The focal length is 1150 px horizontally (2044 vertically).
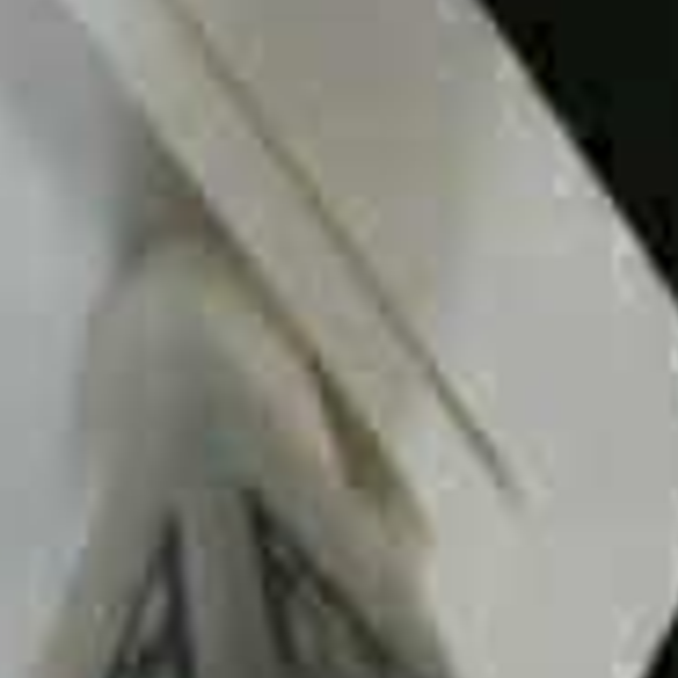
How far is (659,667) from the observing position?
176 mm

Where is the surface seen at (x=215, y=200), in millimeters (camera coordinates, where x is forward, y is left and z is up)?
(126, 14, 9)

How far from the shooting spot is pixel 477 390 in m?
0.13

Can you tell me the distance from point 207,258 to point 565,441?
0.150 feet

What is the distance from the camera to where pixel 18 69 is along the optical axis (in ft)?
0.48

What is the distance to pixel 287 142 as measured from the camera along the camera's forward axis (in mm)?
125

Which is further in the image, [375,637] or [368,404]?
[368,404]

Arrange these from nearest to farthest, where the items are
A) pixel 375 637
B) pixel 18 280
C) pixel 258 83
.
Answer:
1. pixel 375 637
2. pixel 258 83
3. pixel 18 280

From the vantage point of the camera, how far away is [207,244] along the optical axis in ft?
0.49

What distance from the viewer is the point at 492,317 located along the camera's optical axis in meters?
0.13

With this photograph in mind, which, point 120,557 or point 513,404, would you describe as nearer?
point 120,557

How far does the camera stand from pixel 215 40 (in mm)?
122

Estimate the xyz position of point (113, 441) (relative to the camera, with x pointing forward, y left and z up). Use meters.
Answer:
(0.129, 0.026, -0.007)

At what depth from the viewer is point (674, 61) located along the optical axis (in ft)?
0.53

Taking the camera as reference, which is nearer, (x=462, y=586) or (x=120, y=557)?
(x=120, y=557)

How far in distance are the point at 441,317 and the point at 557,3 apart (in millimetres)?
39

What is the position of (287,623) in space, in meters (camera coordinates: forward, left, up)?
(0.085, 0.004, -0.012)

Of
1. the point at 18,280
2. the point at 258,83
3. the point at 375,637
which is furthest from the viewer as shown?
the point at 18,280

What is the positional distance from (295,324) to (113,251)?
0.03 m

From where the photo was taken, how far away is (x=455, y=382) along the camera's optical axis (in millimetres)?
133

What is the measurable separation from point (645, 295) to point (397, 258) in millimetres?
29
